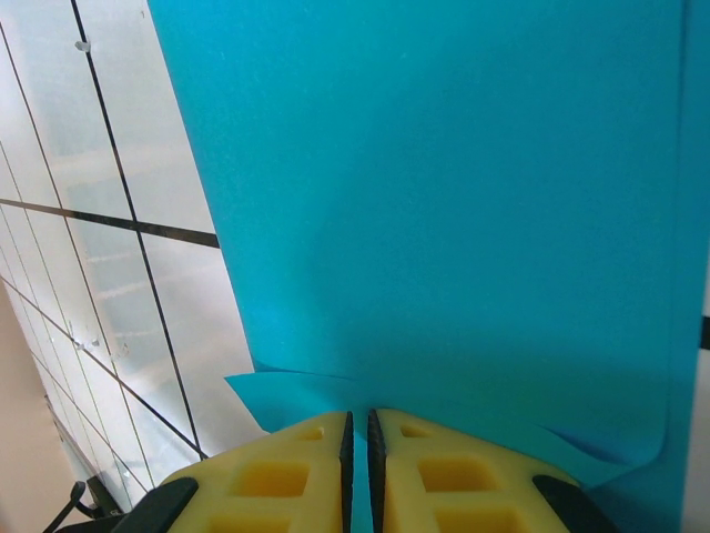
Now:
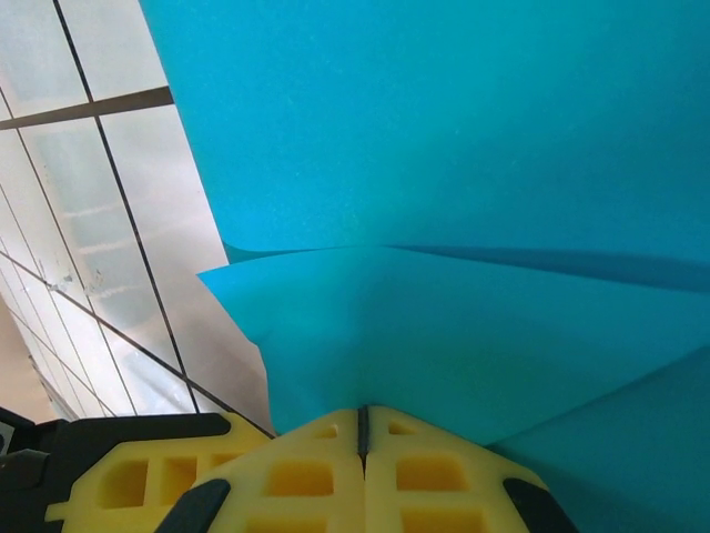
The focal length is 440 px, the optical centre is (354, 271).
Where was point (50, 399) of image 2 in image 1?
[61, 439]
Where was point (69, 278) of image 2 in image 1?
[96, 342]
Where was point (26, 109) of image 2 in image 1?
[75, 207]
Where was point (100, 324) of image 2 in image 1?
[122, 387]
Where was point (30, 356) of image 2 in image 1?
[46, 396]
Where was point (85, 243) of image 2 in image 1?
[116, 319]
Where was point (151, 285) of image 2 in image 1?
[173, 367]
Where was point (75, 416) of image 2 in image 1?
[86, 461]
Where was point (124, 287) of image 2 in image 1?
[148, 362]
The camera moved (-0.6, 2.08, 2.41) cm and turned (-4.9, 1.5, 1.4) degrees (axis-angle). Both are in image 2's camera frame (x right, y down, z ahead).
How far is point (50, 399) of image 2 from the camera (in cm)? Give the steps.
In image 1: (61, 439)
Lens distortion: small
Without the rotation = (61, 439) rotated by (4.9, -1.5, -1.4) degrees = (57, 407)
Disparity in y = 407 − 399 = 8 px, too small to triangulate
Depth by eye ≈ 63.1 cm
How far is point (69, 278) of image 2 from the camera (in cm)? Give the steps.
In image 1: (96, 342)
Lens distortion: small
Without the rotation = (96, 342) rotated by (4.9, -1.5, -1.4) degrees = (85, 311)
Disparity in y = 311 − 278 = 33 px
Pixels from centre = 311 − 271 = 40 px
Depth = (focal length × move down − pixels from centre × move ahead) ÷ disparity = (440 × 2.08 − 40 × 2.41) ÷ 33 = (915.2 − 96.4) ÷ 33 = 818.8 ÷ 33 = 24.8 cm
